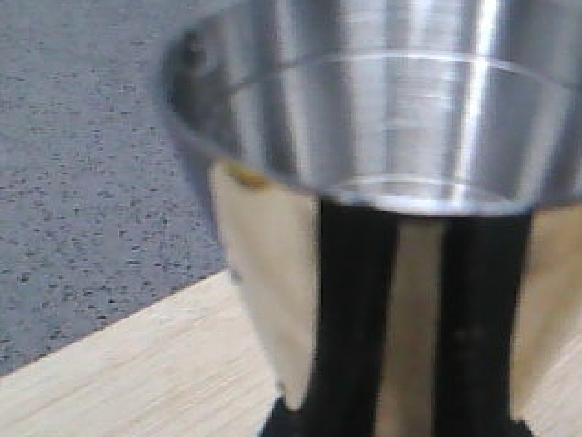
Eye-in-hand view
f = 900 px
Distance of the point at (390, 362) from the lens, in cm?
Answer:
It's about 7.5 cm away.
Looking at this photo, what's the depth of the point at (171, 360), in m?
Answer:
Around 0.244 m.
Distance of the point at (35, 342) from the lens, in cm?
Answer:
The camera is 28.0 cm from the point at (35, 342).
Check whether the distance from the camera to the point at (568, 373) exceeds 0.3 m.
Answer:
No
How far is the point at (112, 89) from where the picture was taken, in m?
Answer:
0.438 m or so.
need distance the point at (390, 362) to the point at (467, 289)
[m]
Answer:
Somewhere around 0.011 m.
